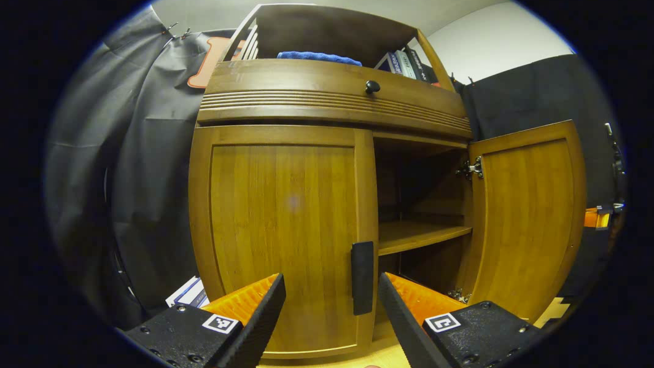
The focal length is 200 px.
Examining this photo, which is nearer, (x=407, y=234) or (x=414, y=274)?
(x=407, y=234)

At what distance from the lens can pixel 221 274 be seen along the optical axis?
0.215 metres

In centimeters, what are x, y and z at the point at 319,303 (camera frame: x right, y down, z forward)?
(-1.3, 20.3, 24.5)

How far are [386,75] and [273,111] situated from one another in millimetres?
238

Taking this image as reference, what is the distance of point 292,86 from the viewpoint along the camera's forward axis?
269 millimetres

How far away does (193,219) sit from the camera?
0.212 metres

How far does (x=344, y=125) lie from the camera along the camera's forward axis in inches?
11.30

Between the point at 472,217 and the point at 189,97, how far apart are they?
3.094ft

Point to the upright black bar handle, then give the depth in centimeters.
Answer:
(362,278), 22.9 centimeters

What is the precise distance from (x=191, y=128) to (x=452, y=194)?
81.6 centimetres

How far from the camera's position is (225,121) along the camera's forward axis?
0.242m

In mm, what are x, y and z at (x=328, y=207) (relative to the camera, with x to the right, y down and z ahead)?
(2, 36, 264)

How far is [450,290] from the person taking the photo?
15.43 inches

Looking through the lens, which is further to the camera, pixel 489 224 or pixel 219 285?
pixel 489 224

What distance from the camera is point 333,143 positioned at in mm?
273

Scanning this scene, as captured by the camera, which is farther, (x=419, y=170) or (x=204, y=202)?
(x=419, y=170)

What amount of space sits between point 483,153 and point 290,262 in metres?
0.437

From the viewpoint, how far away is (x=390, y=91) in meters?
0.312
